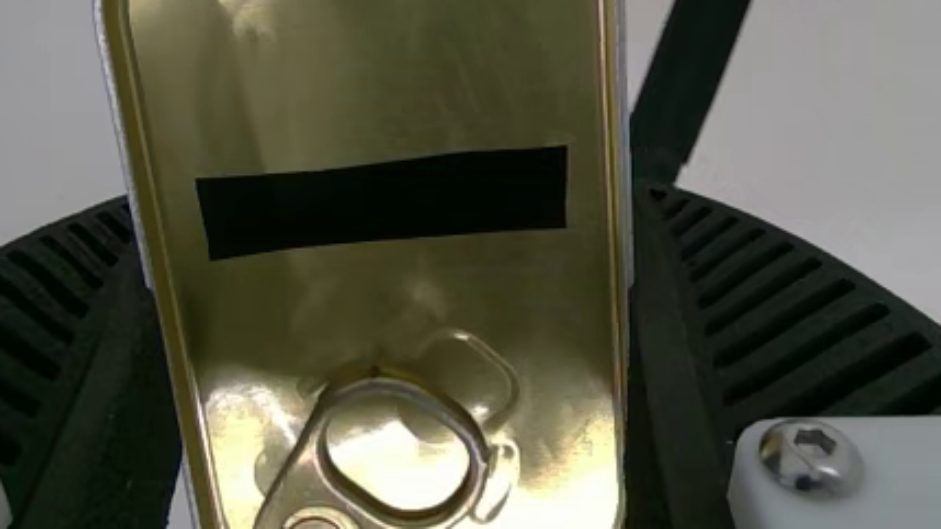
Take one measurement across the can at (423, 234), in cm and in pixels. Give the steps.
Real size: about 5.4 cm
Opposite edges: (143, 252), (629, 221)
Apparent size = sqrt((629 - 143)^2 + (252 - 221)^2) = 487 px
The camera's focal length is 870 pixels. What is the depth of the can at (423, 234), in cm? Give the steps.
Depth = focal length * real size / apparent size = 870 * 5.4 / 487 = 9.6 cm
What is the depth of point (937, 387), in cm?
7.6
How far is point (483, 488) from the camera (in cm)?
10.1
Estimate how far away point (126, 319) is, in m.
0.090
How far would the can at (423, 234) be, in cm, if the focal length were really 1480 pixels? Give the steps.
Depth = focal length * real size / apparent size = 1480 * 5.4 / 487 = 16.4 cm
